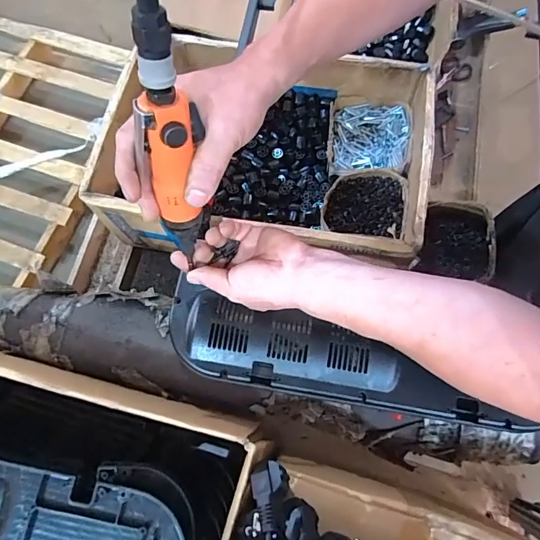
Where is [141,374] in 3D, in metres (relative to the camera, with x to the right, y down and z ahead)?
(-0.167, 0.136, 0.560)

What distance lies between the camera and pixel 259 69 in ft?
1.16

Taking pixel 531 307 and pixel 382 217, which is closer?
pixel 531 307

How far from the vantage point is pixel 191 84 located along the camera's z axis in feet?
1.13

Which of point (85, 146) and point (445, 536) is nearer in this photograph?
point (445, 536)

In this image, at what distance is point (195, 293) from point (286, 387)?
15.6cm

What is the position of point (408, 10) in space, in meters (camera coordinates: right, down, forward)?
(0.132, -0.247, 0.399)

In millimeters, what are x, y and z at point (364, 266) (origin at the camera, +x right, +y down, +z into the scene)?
(94, -4, 420)

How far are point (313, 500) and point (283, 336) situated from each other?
17.3cm

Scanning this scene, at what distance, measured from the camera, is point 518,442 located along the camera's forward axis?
504 mm

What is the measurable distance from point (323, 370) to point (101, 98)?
5.332ft

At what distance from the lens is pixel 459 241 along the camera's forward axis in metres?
0.76

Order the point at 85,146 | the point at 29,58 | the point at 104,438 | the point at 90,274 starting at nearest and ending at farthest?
the point at 104,438 → the point at 90,274 → the point at 85,146 → the point at 29,58

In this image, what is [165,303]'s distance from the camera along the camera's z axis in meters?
0.59

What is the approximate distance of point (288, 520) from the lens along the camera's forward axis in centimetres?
39.7

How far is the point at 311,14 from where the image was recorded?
35.6 centimetres

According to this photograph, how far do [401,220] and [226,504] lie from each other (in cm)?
50.6

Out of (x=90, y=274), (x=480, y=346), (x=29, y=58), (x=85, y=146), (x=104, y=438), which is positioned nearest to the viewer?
(x=480, y=346)

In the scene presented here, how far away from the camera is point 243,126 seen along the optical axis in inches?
13.81

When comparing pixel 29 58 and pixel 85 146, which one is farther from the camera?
pixel 29 58

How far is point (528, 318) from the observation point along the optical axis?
1.237 ft

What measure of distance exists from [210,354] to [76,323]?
0.21 metres

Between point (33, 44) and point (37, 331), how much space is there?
1677mm
